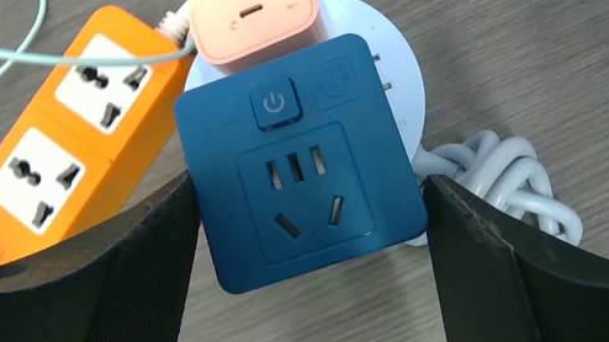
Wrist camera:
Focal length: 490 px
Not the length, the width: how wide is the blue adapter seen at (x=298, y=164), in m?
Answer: 0.057 metres
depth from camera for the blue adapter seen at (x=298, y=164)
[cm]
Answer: 13.1 centimetres
